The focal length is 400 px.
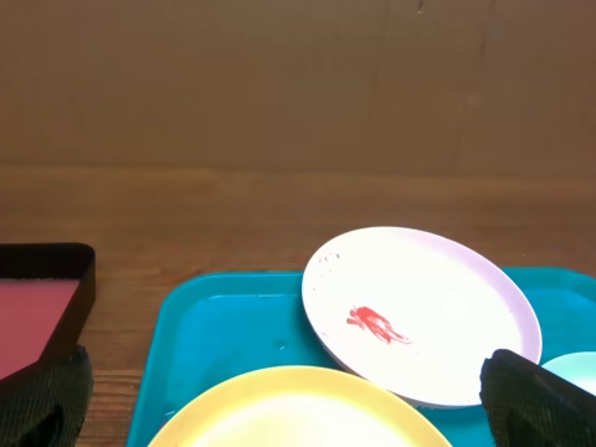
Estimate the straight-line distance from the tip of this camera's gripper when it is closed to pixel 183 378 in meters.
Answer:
0.21

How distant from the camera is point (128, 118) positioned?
56.0 cm

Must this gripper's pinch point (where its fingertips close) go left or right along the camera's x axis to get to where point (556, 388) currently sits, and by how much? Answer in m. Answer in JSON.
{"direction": "right", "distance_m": 0.050}

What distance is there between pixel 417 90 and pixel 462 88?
66 millimetres

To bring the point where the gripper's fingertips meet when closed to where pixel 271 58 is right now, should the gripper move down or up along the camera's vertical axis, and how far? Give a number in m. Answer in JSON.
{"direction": "up", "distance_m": 0.254}

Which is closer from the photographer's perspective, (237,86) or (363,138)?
(237,86)

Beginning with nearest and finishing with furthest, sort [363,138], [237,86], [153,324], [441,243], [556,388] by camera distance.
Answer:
[556,388], [153,324], [441,243], [237,86], [363,138]

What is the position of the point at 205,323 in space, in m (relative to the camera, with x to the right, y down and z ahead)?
(-0.075, 0.081, 0.324)

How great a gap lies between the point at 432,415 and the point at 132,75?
0.52 m

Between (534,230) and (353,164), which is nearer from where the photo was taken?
(534,230)

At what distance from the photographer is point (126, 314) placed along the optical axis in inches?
13.08

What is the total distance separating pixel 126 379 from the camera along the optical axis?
0.914 ft

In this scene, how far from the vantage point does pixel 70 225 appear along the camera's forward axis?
44.5 centimetres

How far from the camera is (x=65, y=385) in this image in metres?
0.08

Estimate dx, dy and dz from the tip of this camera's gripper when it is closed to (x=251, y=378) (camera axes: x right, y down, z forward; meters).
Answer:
(-0.027, 0.065, 0.163)

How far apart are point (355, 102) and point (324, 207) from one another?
0.17m

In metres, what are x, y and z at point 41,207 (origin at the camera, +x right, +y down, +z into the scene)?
(-0.308, -0.019, 0.474)

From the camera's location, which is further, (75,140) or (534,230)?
(75,140)

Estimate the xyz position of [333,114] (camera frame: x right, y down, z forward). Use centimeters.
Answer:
(5.1, -15.7, 58.3)

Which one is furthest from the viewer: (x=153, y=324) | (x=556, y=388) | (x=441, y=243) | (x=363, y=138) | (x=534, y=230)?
(x=363, y=138)

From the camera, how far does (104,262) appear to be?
1.282 ft

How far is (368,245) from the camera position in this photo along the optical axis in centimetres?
38.4

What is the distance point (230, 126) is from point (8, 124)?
310 mm

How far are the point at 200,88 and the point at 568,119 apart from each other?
21.62 inches

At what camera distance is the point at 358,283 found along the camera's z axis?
35.8 cm

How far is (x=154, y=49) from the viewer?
1.707ft

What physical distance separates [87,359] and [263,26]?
1.682 feet
